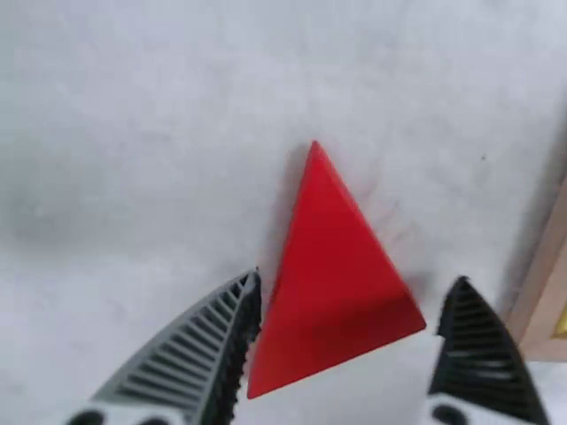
Question: Could you estimate how far point 167,170 is from the camera? Answer in a sentence.
Answer: In this image, the depth of point 167,170 is roughly 0.115 metres.

Question: Could you estimate how far point 119,225 is from the camera? Answer in a sentence.
Answer: In this image, the depth of point 119,225 is roughly 0.123 metres.

Question: Could you estimate how far point 95,212 is from the camera? Answer in a sentence.
Answer: In this image, the depth of point 95,212 is roughly 0.121 metres.

Question: Could you estimate how far point 469,50 is from the camera? Answer in a sentence.
Answer: In this image, the depth of point 469,50 is roughly 0.102 metres.

Question: Could you estimate how far the red triangle seen at 332,275 is from the camera? Answer in a sentence.
Answer: In this image, the depth of the red triangle seen at 332,275 is roughly 0.114 metres.

Question: Could you estimate how far point 230,398 is from the camera? Answer in a sentence.
Answer: In this image, the depth of point 230,398 is roughly 0.091 metres.

Question: Please tell me the depth of point 307,162 as seen from the camera. Answer in a sentence.
Answer: The estimated depth of point 307,162 from the camera is 0.106 metres.

Question: Point 515,243: less than 0.2 metres from camera?
Answer: Yes

